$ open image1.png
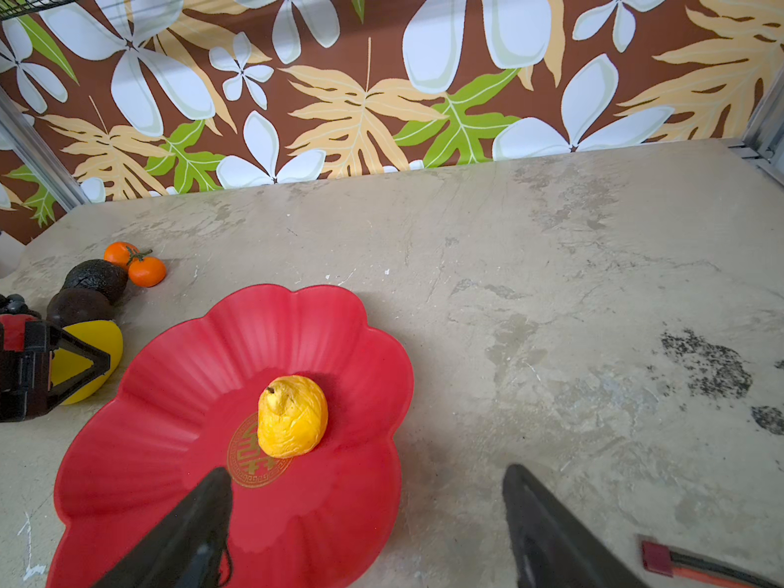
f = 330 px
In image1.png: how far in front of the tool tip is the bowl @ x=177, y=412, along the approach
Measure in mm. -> 157 mm
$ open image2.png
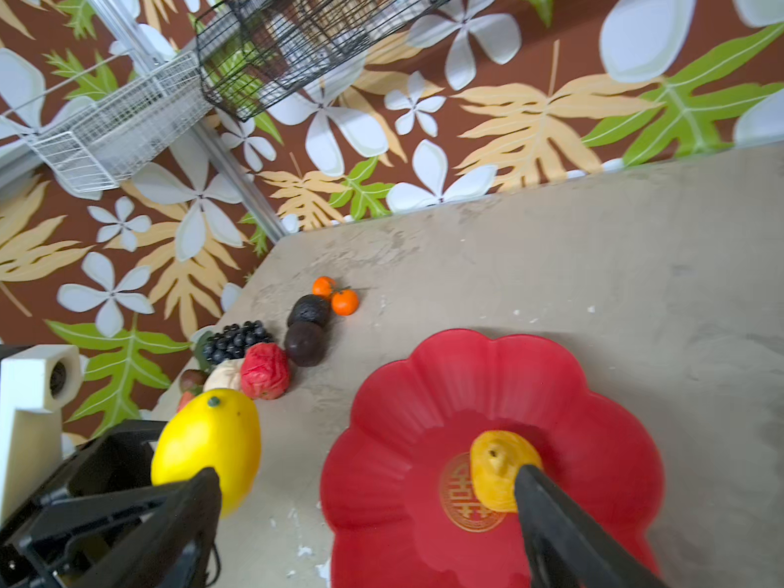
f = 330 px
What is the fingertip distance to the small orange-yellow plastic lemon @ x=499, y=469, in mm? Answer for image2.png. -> 191 mm
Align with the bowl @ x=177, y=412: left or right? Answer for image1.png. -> Left
